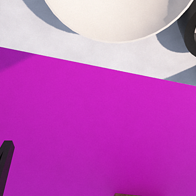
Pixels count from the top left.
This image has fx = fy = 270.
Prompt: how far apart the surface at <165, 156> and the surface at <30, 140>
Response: 1.11 metres.

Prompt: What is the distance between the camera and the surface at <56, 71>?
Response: 1.57 metres.

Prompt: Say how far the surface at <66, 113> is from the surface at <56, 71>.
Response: 0.38 metres.

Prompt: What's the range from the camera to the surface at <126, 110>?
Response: 1.82 metres.

